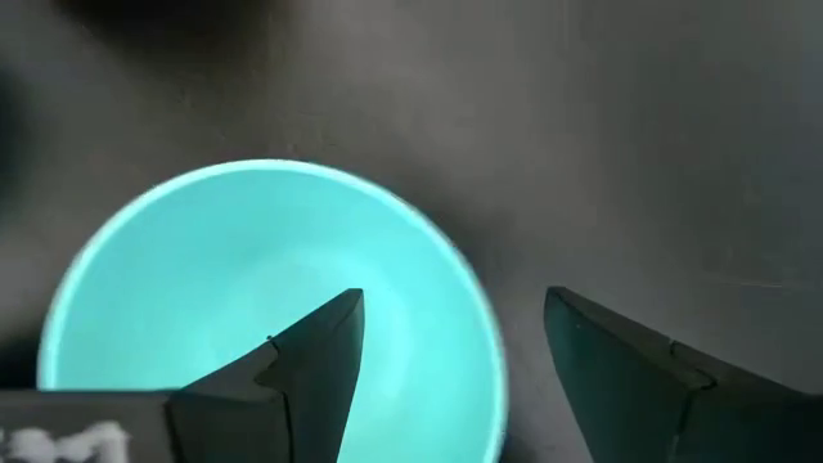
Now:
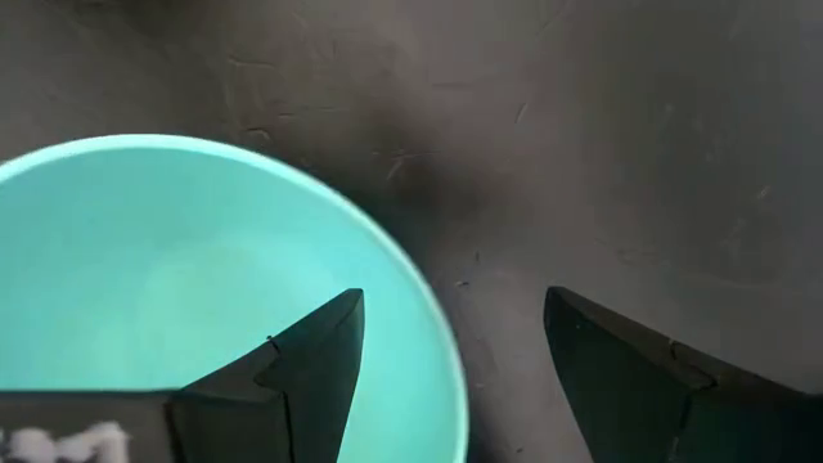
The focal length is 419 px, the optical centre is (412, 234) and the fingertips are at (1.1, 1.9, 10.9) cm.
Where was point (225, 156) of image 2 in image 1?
[310, 173]
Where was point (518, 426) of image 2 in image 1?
[548, 426]
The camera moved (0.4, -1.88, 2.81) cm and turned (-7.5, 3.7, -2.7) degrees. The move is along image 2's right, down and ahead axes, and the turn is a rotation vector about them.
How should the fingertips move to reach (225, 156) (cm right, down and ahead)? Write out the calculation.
Match in image 1: (310, 173)
Lens distortion: small
Corrected for the turn = (310, 173) rotated by (7.5, -3.7, 2.7) degrees = (282, 108)
Disparity in x = 282 - 225 = 57 px
Pixels from centre = 282 - 412 = -130 px
Depth = (focal length * move right - pixels from centre * move ahead) / disparity = (419 * 0.4 - (-130) * 2.81) / 57 = (167.6 - (-365.3)) / 57 = 532.9 / 57 = 9.3 cm
Right of the camera = (x - centre x) * depth / focal length = (225 - 412) * 9.3 / 419 = -4.2 cm
Down from the camera = (y - centre y) * depth / focal length = (156 - 234) * 9.3 / 419 = -1.7 cm
From the fingertips = (right, down, depth) - fingertips = (-4.2, -1.7, 9.3) - (1.1, 1.9, 10.9) = (-5.3, -3.6, -1.6) cm
Between the fingers? no
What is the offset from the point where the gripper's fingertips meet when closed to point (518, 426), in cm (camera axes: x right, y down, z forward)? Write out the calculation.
Match in image 1: (548, 426)
Lens distortion: small
Corrected for the turn = (548, 426) rotated by (7.5, -3.7, 2.7) degrees = (506, 365)
Disparity in y = 365 - 426 = -61 px
Pixels from centre = 365 - 234 = 131 px
Depth = (focal length * move down - pixels from centre * move ahead) / disparity = (419 * (-1.88) - 131 * 2.81) / (-61) = (-787.72 - 368.11) / (-61) = -1155.83 / (-61) = 18.9 cm
Right of the camera = (x - centre x) * depth / focal length = (518 - 412) * 18.9 / 419 = 4.8 cm
Down from the camera = (y - centre y) * depth / focal length = (426 - 234) * 18.9 / 419 = 8.7 cm
From the fingertips = (right, down, depth) - fingertips = (4.8, 8.7, 18.9) - (1.1, 1.9, 10.9) = (3.7, 6.8, 8.0) cm
Between the fingers? no
